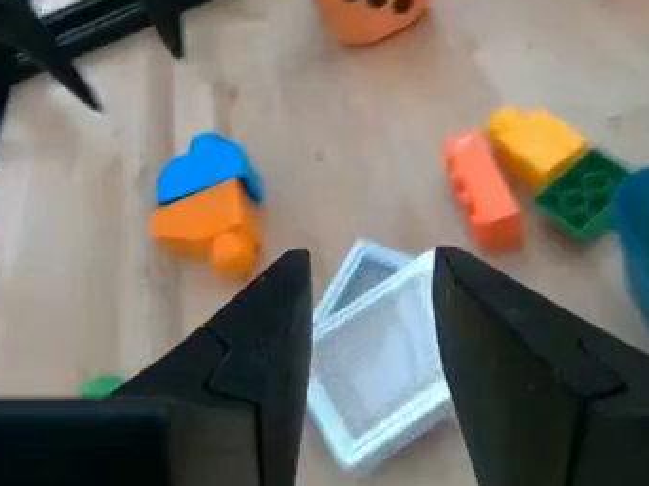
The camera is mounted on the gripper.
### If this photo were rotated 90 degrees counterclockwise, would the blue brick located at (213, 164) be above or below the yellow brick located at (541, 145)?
below

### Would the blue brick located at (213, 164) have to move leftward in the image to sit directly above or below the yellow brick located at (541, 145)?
no

